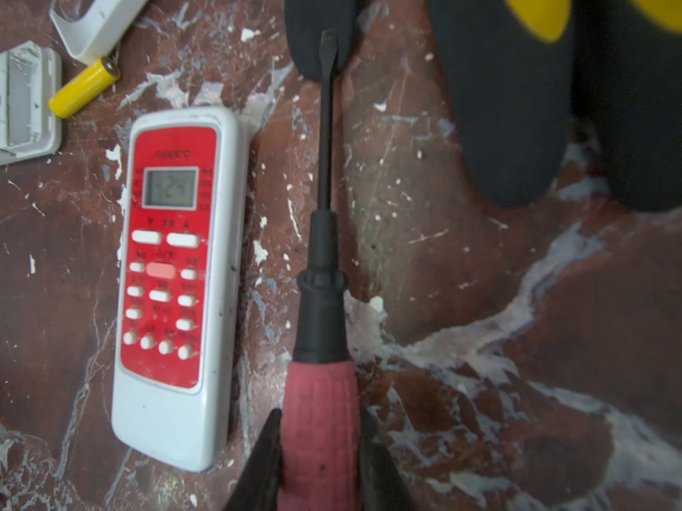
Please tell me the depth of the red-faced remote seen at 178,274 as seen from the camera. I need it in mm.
Depth: 107 millimeters.

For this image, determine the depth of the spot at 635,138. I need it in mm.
It's about 74 millimeters away.

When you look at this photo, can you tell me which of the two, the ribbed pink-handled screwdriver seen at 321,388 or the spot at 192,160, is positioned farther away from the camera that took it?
Probably the spot at 192,160.

